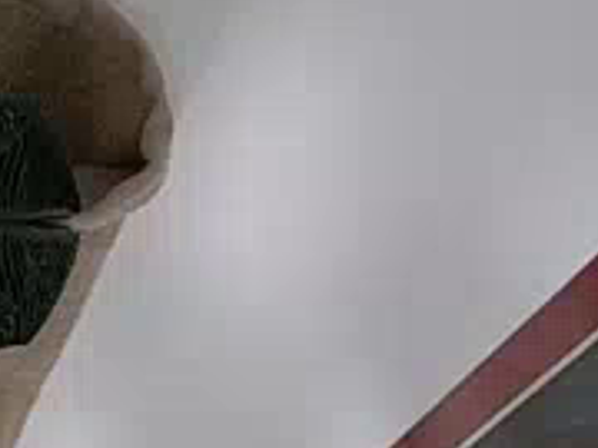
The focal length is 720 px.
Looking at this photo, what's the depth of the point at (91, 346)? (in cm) 37.7 centimetres
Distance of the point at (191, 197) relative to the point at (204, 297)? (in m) 0.079 metres
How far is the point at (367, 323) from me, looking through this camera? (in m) 0.461 metres
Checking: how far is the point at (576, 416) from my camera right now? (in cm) 410.6 centimetres
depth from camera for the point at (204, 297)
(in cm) 37.8 centimetres
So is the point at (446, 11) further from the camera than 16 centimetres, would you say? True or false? true
